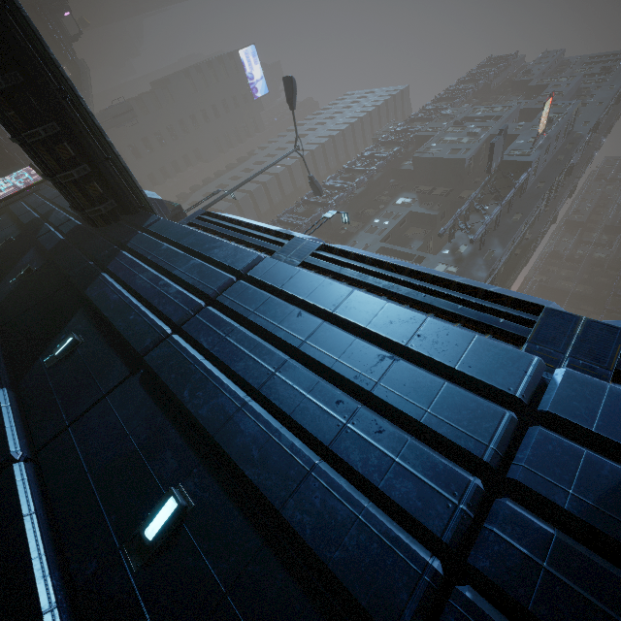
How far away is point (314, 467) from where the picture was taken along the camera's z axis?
389 cm

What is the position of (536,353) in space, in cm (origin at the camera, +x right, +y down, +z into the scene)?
(334, 64, 460)

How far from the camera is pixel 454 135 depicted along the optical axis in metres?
36.7

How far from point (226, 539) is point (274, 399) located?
70.1 inches

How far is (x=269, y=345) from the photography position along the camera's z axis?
18.3 ft

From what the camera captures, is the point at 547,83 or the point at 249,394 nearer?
the point at 249,394

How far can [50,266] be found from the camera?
11461 mm

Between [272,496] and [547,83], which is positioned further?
[547,83]

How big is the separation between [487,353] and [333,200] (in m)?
32.1

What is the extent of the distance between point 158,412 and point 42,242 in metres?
12.4

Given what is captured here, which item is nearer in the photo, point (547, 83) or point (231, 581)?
point (231, 581)

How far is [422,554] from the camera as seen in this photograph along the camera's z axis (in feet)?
10.1

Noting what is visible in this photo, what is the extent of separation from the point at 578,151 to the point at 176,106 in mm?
70188

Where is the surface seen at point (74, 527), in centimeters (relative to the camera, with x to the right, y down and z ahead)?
(-334, 306, 438)

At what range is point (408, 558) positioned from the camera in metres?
3.06

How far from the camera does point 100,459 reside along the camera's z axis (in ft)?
16.6

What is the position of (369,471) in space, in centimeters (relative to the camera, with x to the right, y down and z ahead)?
(70, 191, 370)

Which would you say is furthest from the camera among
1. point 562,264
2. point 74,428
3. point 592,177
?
point 592,177

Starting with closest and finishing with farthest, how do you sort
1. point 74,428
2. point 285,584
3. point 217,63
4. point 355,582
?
point 355,582, point 285,584, point 74,428, point 217,63

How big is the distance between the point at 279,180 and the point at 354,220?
2365cm

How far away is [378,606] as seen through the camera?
288 centimetres

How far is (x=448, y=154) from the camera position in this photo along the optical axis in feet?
110

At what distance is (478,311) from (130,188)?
1332cm
